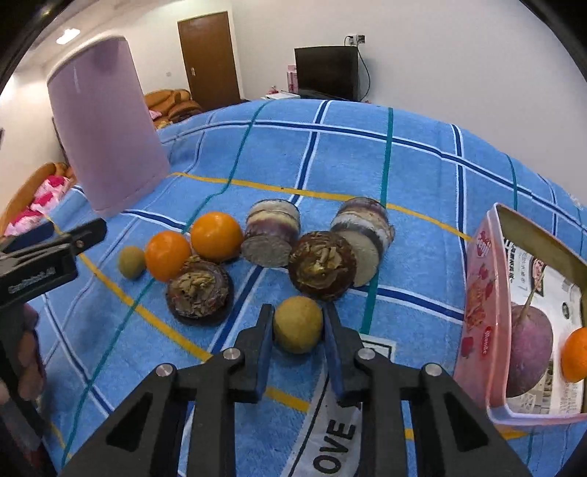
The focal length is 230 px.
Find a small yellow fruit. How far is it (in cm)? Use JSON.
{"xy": [298, 325], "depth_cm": 10.3}
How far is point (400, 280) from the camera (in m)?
0.139
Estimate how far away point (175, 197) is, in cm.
21.5
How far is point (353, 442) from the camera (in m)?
0.077
